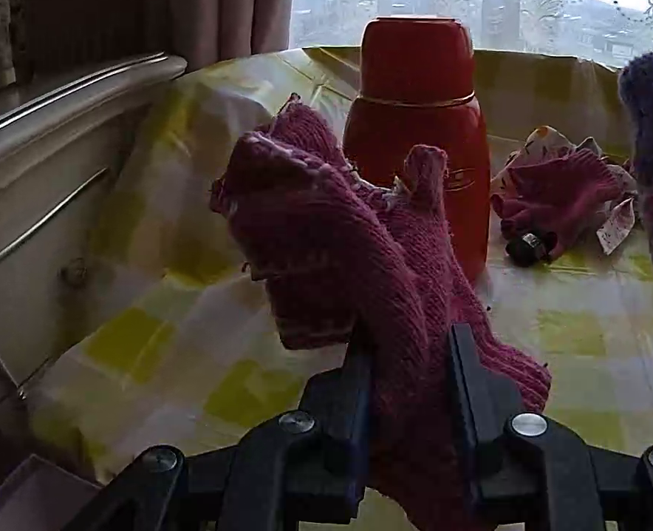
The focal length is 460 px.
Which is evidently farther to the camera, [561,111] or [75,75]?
[561,111]

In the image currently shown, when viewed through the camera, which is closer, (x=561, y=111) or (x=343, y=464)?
(x=343, y=464)

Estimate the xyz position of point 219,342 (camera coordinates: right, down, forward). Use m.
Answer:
(-0.085, 0.061, 0.350)

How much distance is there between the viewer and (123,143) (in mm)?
425

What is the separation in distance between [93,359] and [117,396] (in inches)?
1.45

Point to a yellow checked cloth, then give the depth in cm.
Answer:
[586, 334], 32.5 cm

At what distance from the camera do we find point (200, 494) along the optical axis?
74 millimetres

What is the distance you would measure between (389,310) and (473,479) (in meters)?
0.048

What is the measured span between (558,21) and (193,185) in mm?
589

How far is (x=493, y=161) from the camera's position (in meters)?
0.556

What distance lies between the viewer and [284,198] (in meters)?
0.117

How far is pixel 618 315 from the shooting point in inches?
13.23

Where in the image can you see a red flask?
[413,135]

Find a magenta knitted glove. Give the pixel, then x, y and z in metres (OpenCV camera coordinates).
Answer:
(341, 244), at (0.004, -0.005, 0.117)

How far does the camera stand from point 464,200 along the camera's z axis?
0.339m

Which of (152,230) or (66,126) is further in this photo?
(152,230)

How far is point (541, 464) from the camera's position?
67 mm

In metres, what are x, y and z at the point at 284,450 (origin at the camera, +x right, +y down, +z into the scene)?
(-0.009, 0.034, 0.078)

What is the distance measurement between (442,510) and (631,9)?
29.22 inches

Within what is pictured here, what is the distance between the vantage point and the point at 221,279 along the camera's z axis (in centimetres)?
39.2
